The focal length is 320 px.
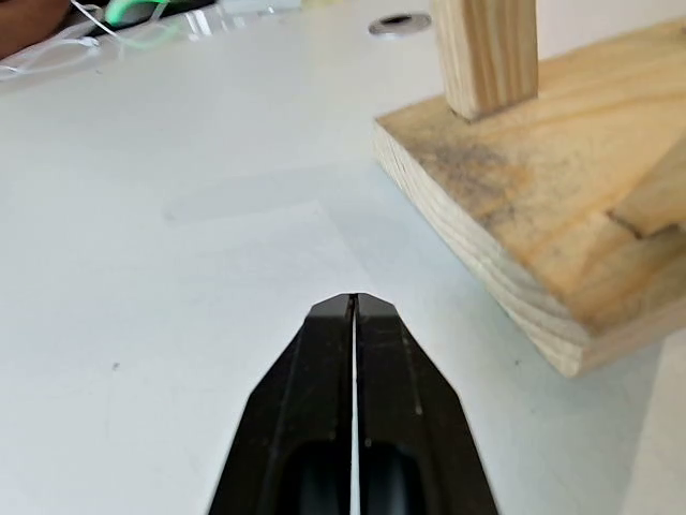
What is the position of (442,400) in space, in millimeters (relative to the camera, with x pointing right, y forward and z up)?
(17, 59, -22)

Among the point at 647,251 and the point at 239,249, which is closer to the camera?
the point at 647,251

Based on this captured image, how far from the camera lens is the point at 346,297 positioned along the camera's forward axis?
0.093m

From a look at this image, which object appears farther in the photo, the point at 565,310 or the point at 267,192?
the point at 267,192

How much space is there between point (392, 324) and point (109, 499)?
10.3 cm

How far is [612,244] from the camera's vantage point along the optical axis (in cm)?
9.6

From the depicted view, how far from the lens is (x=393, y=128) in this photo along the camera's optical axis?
159 mm

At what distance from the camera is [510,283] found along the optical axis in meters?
0.105

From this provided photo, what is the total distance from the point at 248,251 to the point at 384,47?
22.7 cm

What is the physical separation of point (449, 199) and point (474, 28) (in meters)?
0.073

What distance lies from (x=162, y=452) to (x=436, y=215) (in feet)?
0.427

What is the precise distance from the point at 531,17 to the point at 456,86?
37 mm

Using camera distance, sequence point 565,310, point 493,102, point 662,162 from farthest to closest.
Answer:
point 493,102 → point 662,162 → point 565,310

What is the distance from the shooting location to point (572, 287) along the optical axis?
90 millimetres

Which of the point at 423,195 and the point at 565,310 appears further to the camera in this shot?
the point at 423,195

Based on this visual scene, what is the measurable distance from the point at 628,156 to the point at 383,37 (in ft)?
0.810

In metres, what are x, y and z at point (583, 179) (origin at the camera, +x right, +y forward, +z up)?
(0.082, 0.114, 0.035)

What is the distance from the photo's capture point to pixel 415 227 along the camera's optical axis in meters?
0.141

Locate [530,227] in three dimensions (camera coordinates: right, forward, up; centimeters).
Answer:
(5.9, 10.6, 1.7)

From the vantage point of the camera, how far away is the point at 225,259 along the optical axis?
152mm

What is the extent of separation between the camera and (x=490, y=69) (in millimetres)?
142

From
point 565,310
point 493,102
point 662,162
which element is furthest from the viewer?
point 493,102

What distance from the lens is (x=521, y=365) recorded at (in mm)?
100
